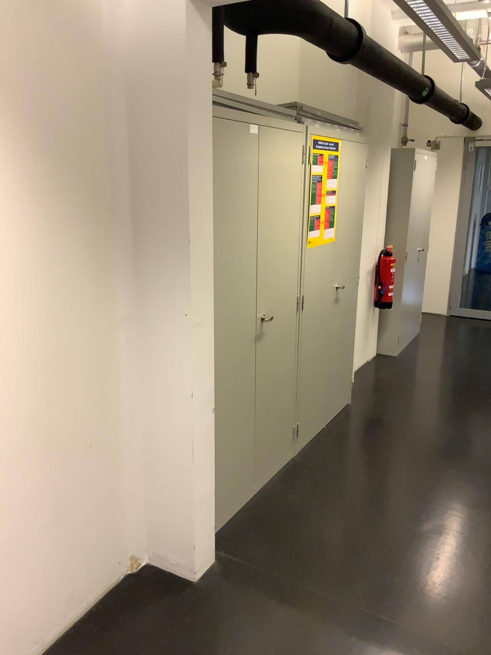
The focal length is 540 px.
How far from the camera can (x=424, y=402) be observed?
4117 mm

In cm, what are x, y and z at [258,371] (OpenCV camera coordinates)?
(7, 26, 279)

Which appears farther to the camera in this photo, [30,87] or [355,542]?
[355,542]

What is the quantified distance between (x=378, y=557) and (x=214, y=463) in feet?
2.73

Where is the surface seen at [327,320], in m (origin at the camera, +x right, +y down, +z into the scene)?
(0.53, 0.00, 3.51)

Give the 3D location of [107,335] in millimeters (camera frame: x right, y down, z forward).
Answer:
(-516, 56, 2047)

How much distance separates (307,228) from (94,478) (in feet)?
5.65

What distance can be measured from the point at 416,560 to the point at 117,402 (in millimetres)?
1474

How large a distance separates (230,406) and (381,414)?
1.71 meters

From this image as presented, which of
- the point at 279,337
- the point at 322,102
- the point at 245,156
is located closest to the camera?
the point at 245,156

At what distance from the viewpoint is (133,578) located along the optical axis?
7.48 ft

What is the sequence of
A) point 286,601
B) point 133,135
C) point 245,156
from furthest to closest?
point 245,156 → point 286,601 → point 133,135

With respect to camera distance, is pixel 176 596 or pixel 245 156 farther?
pixel 245 156

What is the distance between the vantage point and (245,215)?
2.46m

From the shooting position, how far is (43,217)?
1.69m

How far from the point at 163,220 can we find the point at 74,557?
1.30 metres

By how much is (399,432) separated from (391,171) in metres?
2.31

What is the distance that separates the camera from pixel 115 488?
2.21 meters

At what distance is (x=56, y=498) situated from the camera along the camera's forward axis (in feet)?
6.28

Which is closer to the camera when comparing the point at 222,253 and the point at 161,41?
the point at 161,41

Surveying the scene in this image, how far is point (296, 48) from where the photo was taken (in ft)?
12.1

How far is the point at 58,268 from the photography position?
1.78 m

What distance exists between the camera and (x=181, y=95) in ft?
5.94
